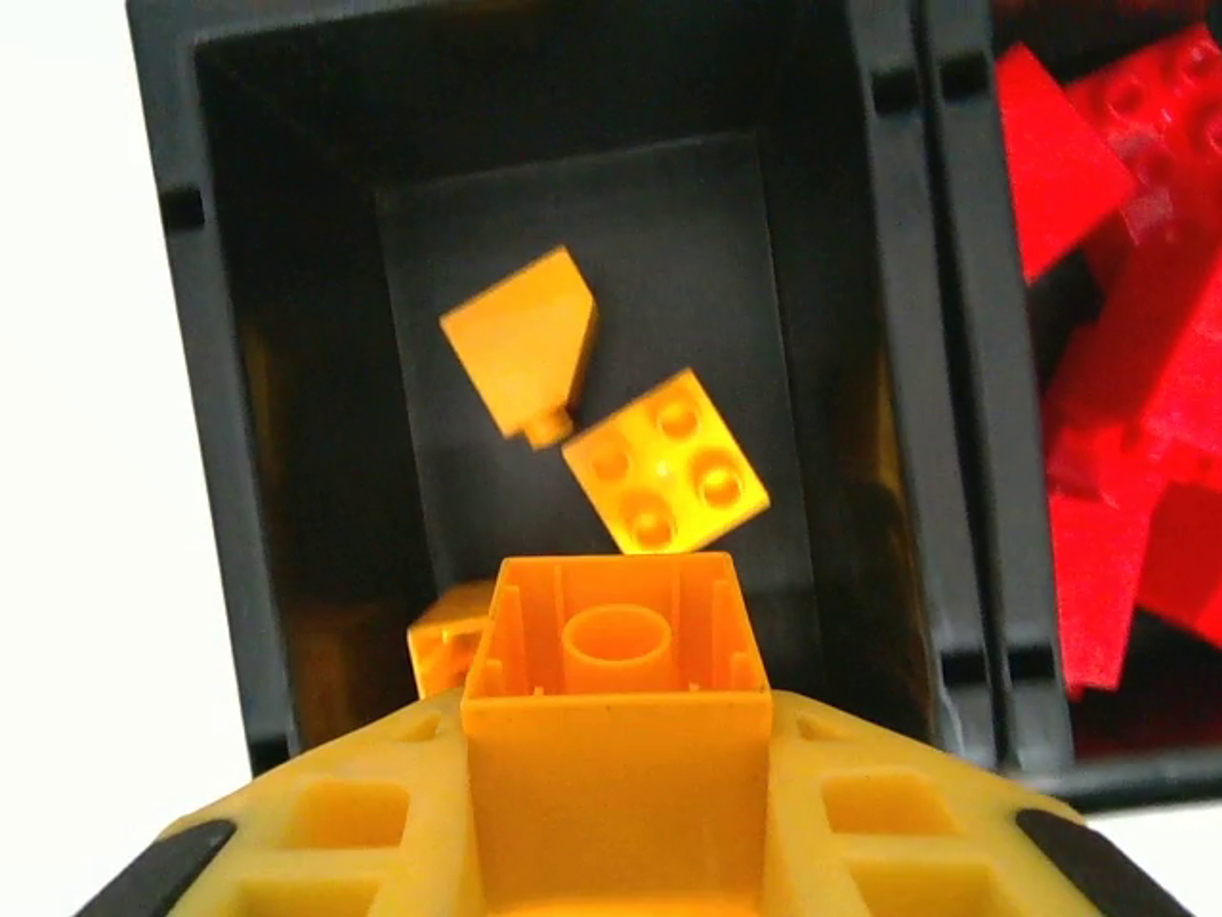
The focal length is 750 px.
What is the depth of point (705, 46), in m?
0.14
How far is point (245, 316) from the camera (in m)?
0.12
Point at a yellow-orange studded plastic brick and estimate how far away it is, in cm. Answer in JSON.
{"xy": [663, 472], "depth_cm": 15.2}
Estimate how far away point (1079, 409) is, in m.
0.17
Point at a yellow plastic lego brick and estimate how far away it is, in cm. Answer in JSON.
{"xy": [617, 705], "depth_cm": 7.6}
